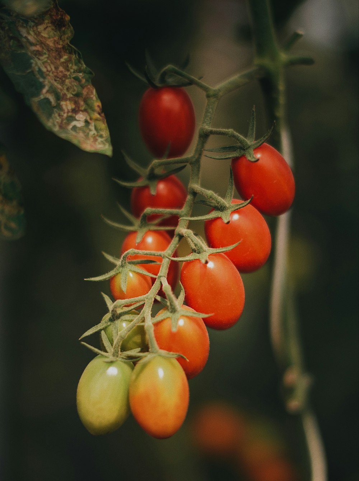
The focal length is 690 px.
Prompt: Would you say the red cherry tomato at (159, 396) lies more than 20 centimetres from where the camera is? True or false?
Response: True.

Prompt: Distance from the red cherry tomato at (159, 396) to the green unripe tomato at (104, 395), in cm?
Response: It's about 2.6 centimetres.

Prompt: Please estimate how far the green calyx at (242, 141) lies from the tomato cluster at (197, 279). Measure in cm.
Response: Roughly 7.2 centimetres.

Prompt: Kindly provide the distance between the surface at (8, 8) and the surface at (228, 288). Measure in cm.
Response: ~16.5 centimetres

